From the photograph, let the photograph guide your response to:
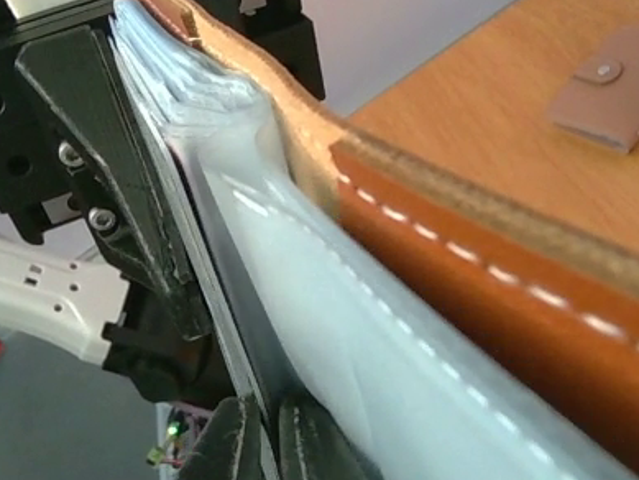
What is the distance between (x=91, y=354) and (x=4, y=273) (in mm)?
82

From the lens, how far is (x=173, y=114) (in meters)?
0.09

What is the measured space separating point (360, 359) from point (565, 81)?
0.55 metres

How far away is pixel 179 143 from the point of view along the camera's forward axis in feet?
0.29

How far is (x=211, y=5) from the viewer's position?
0.503 ft

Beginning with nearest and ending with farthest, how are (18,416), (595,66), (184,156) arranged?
(184,156), (595,66), (18,416)

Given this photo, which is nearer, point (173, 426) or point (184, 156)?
point (184, 156)

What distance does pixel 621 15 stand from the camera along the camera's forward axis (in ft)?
1.86

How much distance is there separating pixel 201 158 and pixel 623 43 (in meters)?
0.53

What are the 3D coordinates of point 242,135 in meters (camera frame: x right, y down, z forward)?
(-0.010, -0.013, 0.080)

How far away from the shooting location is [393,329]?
68 mm

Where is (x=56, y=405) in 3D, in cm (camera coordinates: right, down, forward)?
(-28.9, 18.2, 69.8)

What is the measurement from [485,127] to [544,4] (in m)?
0.15

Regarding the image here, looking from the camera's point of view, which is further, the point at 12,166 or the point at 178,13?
the point at 12,166

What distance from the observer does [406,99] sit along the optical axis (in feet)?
2.16

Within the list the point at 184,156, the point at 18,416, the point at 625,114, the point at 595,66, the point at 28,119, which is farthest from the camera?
the point at 18,416

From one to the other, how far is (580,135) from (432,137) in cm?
13.7

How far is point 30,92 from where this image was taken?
0.15 metres

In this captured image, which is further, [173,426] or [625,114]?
[173,426]

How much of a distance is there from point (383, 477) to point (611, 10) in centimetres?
60.1

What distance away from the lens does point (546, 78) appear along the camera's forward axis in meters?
0.58

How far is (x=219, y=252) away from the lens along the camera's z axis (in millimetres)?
91

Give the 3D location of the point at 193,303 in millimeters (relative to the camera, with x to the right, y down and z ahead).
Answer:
(-25, 12, 124)
